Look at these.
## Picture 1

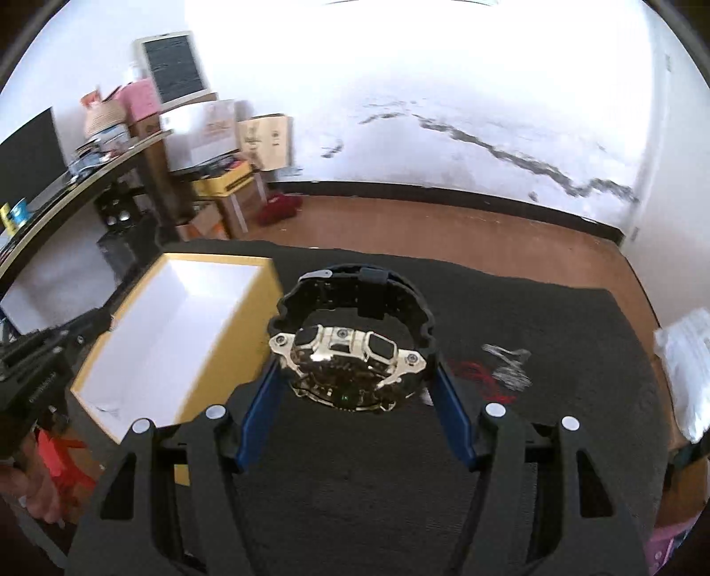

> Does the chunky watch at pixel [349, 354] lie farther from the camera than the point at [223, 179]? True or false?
false
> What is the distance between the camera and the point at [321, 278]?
12.1 centimetres
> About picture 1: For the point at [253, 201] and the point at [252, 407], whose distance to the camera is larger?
the point at [253, 201]
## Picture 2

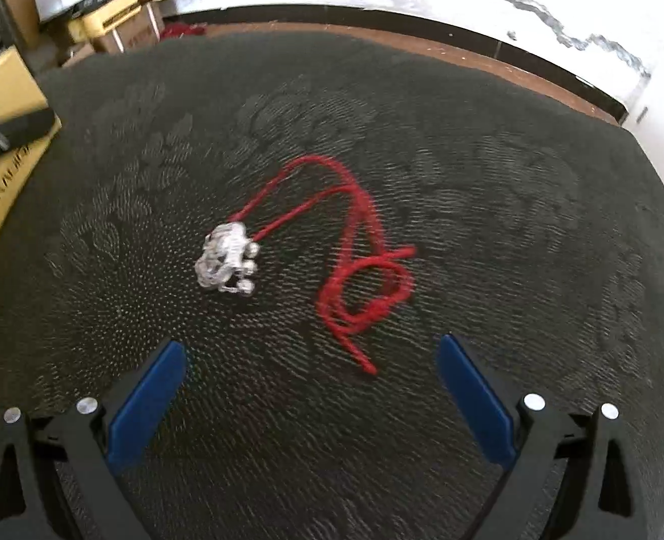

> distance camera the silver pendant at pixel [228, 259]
13.4 centimetres
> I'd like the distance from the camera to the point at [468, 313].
13.7 centimetres
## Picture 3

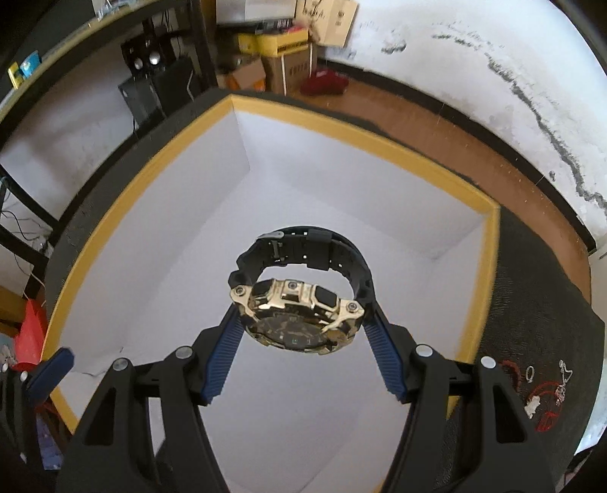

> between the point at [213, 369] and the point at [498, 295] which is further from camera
the point at [498, 295]
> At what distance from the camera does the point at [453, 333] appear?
11.0 centimetres
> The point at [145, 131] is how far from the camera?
86.7 centimetres
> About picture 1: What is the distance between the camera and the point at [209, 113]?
102.8 centimetres
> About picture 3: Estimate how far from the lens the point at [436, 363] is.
6.6 centimetres
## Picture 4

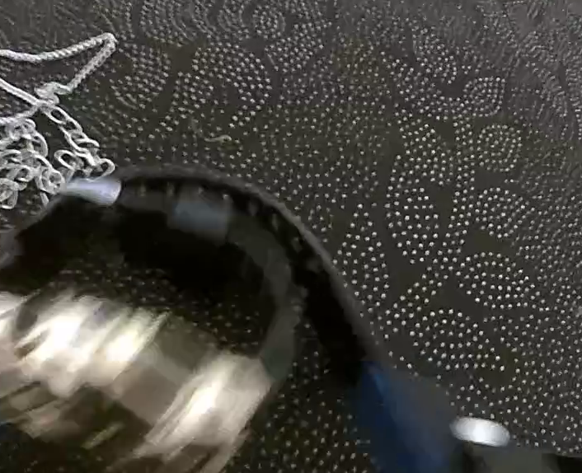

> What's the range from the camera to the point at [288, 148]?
15.0 centimetres
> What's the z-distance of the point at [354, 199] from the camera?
14.7 centimetres
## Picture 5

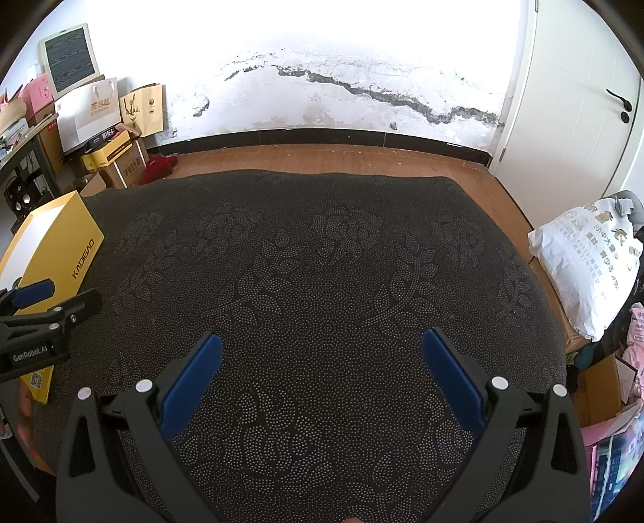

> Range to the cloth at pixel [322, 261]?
28.1 centimetres
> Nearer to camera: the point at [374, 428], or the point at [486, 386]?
the point at [486, 386]
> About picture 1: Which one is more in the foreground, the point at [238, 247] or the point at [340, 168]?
the point at [238, 247]
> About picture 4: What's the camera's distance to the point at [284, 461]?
11.3 centimetres
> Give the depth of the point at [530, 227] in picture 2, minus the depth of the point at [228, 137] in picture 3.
-4.5 centimetres
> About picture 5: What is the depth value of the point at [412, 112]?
124.4 centimetres
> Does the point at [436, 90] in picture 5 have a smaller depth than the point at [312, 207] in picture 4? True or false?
false
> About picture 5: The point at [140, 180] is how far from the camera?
118.9 centimetres
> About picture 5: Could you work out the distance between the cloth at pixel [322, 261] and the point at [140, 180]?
157.7 centimetres
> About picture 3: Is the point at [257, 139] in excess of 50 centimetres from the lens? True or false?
false
